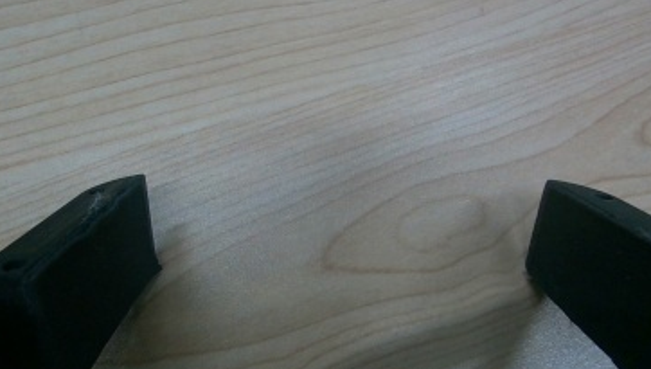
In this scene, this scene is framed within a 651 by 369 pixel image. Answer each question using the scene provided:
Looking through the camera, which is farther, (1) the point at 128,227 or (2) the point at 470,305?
(2) the point at 470,305

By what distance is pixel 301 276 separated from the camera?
0.10 m

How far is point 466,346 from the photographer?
0.301ft

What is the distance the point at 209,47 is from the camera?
0.12 metres

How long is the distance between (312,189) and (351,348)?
1.59 inches

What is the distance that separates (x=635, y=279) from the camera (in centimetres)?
6.5

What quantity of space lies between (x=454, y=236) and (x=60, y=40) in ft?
0.45

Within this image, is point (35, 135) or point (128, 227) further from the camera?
point (35, 135)

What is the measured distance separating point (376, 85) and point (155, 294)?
85 mm

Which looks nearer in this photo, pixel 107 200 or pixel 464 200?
pixel 107 200

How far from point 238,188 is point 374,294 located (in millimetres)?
45

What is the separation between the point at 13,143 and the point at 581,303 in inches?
5.69

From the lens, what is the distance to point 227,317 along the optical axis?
0.09 meters

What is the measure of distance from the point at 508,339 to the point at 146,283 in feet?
0.28

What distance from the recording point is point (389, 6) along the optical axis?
0.13 meters

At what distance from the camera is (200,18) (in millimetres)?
128

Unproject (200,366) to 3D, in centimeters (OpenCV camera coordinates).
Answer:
(-2.8, 4.1, 8.7)

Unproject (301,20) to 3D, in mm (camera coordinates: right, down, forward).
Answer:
(-8, -55, 130)

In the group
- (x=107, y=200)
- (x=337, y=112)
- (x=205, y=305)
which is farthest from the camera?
(x=337, y=112)

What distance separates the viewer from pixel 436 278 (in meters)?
0.10

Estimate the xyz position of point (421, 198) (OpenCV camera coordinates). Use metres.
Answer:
(0.026, 0.004, 0.106)

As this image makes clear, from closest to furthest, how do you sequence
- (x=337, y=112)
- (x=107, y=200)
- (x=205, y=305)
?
(x=107, y=200), (x=205, y=305), (x=337, y=112)

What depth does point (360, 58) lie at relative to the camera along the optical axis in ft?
0.41
